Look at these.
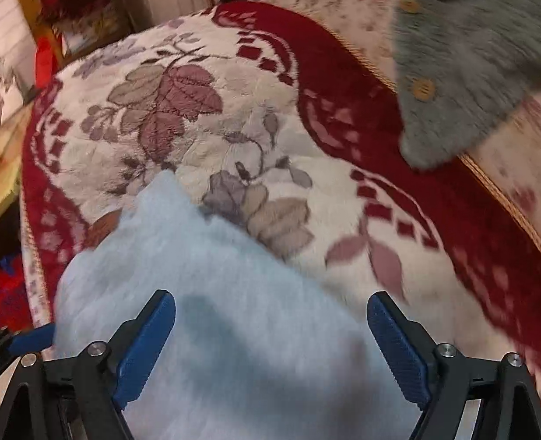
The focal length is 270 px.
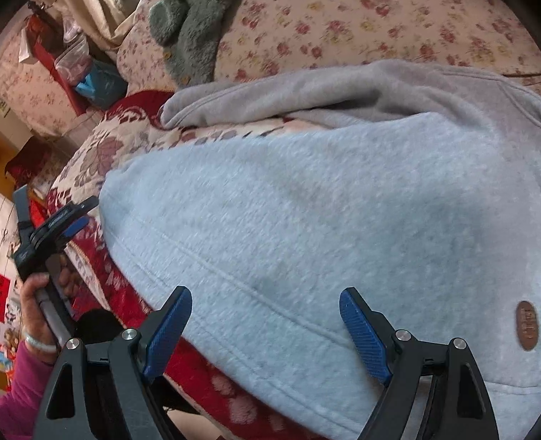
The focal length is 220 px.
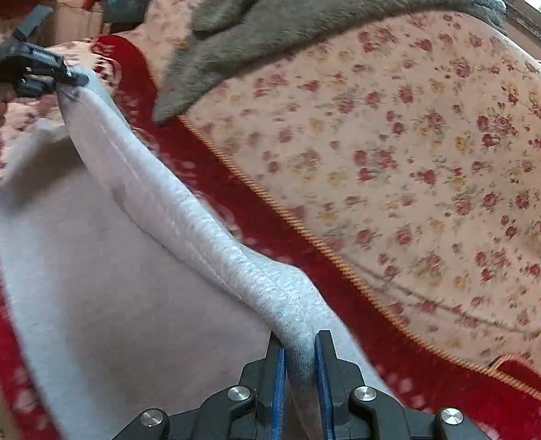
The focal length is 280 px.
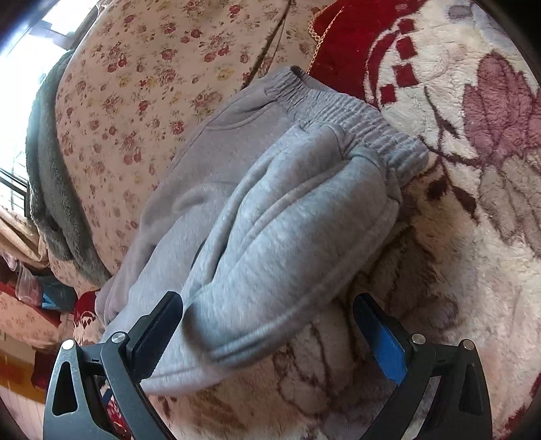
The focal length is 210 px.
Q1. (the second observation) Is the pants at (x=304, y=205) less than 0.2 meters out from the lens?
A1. yes

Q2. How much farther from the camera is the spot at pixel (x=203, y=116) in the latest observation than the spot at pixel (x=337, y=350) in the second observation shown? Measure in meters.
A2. 0.190 meters

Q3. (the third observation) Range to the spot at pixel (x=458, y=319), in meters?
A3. 0.353 meters

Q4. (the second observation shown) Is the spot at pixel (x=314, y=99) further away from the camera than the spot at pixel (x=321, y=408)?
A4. yes

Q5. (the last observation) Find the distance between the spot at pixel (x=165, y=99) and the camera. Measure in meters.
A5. 0.288 meters

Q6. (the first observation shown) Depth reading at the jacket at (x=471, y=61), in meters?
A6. 0.175 meters

